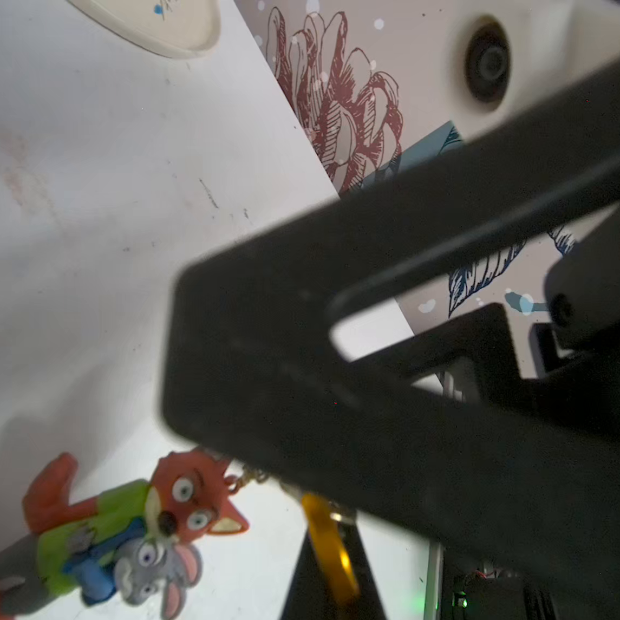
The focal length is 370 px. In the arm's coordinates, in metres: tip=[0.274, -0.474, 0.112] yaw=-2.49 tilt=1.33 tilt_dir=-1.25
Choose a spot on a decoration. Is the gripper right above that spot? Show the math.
Decoration: at (113, 533)
Where the gripper would land: (132, 564)
Offset right in the image ≈ -0.030 m
Offset up in the image ≈ 0.000 m
Image right, in the arm's axes = (cos(yaw), sin(yaw)) = (cos(-2.49), sin(-2.49)) = (-0.795, -0.606)
Image up, in the arm's axes = (-sin(yaw), cos(yaw)) = (0.606, -0.795)
Move = offset right × image right + offset up × image up = -0.030 × (-0.795, -0.606) + 0.000 × (0.606, -0.795) = (0.024, 0.018) m
New position = tip + move = (0.274, -0.474) + (0.024, 0.018) = (0.298, -0.456) m
Distance to move = √(0.024² + 0.018²) = 0.030 m
Lined up (within 0.02 m)? 0.030 ≥ 0.02, so no
